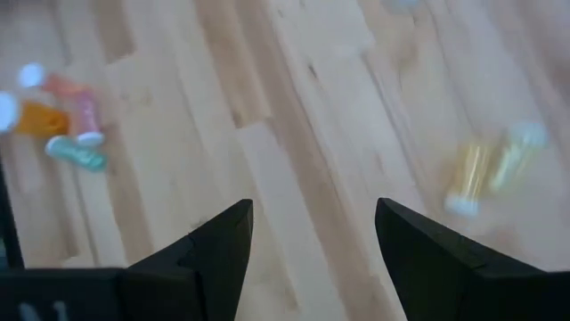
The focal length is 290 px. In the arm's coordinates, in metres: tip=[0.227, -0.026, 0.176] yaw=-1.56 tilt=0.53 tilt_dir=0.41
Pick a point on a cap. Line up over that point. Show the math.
Cap: pixel (11, 111)
Where the gripper would land: (339, 202)
Offset right in the picture ≈ -0.335 m
Offset up in the picture ≈ 0.096 m
Picture right, in the arm's axes = (cos(yaw), sin(yaw)) = (cos(-1.56), sin(-1.56)) = (0.011, -1.000)
Picture up, in the arm's axes = (-sin(yaw), cos(yaw)) = (1.000, 0.011)
Move = offset right × picture right + offset up × picture up = -0.335 × (0.011, -1.000) + 0.096 × (1.000, 0.011) = (0.092, 0.336) m
Goal = tip + move = (0.227, -0.026) + (0.092, 0.336) = (0.319, 0.310) m
Distance to move = √(0.092² + 0.336²) = 0.348 m
Lined up before the move (within 0.02 m)? 0.348 ≥ 0.02, so no
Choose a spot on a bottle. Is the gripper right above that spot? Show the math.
Bottle: pixel (28, 117)
Where the gripper would land: (339, 202)
Offset right in the picture ≈ -0.334 m
Offset up in the picture ≈ 0.094 m
Picture right, in the arm's axes = (cos(yaw), sin(yaw)) = (cos(-1.56), sin(-1.56)) = (0.011, -1.000)
Picture up, in the arm's axes = (-sin(yaw), cos(yaw)) = (1.000, 0.011)
Move = offset right × picture right + offset up × picture up = -0.334 × (0.011, -1.000) + 0.094 × (1.000, 0.011) = (0.090, 0.335) m
Goal = tip + move = (0.227, -0.026) + (0.090, 0.335) = (0.317, 0.309) m
Distance to move = √(0.090² + 0.335²) = 0.347 m
Lined up (within 0.02 m)? 0.347 ≥ 0.02, so no
